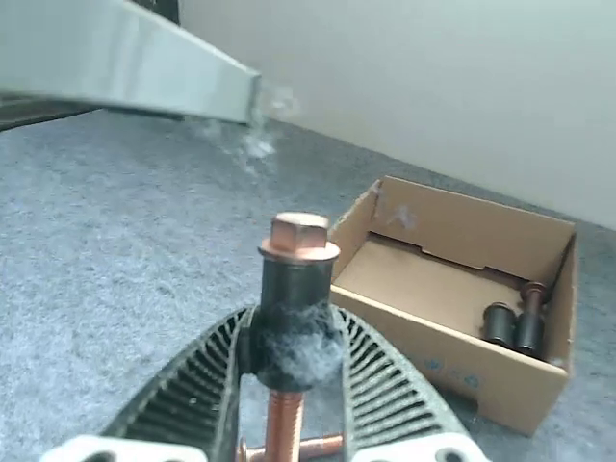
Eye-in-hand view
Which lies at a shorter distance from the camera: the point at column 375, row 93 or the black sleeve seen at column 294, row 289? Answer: The black sleeve seen at column 294, row 289.
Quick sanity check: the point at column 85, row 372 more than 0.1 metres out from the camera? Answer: Yes.
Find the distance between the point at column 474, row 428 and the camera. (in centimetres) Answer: Approximately 23.3 centimetres.
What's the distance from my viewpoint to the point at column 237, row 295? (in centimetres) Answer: Approximately 31.5 centimetres.
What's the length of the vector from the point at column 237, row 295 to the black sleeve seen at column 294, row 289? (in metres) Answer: Approximately 0.223 metres.
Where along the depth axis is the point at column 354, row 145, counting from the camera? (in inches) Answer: Approximately 22.1 inches.
